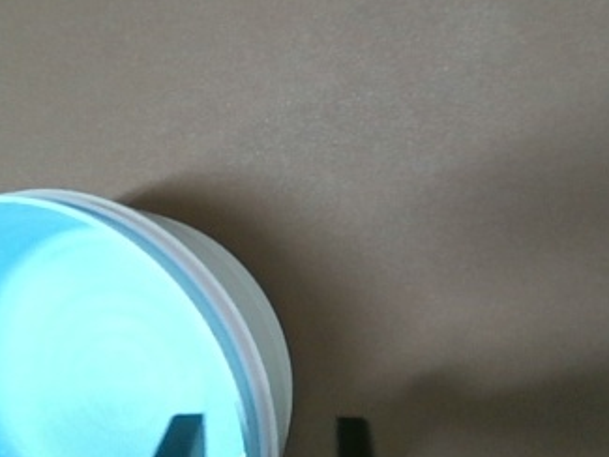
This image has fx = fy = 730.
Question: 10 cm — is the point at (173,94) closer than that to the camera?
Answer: no

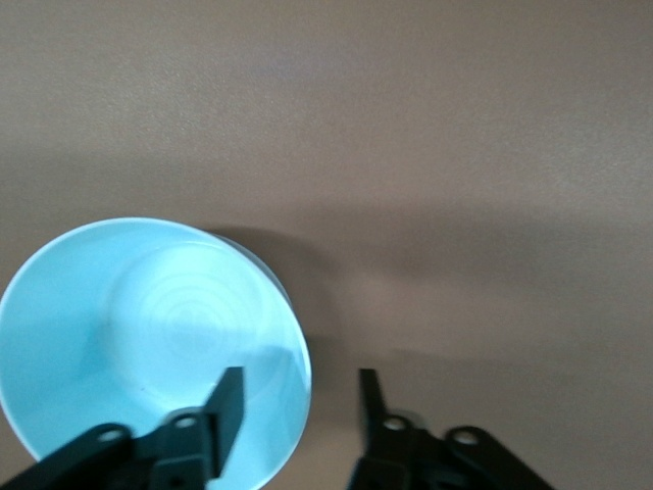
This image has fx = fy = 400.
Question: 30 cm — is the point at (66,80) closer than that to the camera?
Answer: yes

